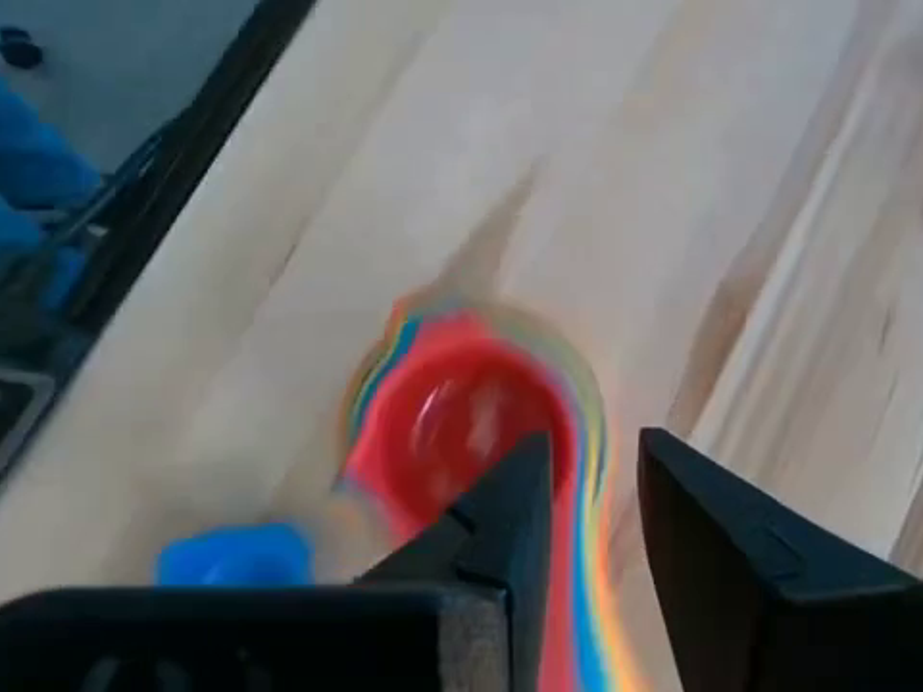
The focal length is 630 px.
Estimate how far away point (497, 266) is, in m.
0.26
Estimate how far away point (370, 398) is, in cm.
24.4
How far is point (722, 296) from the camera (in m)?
0.25
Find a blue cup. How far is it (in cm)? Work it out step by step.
Location: (231, 558)
Opposite edges: (160, 555), (312, 555)
Size in the image = 312 - 160 = 152 px
Actual size ~ 5.4 cm
Distance = focal length * actual size / size in the image = 630 * 5.4 / 152 = 22.4 cm
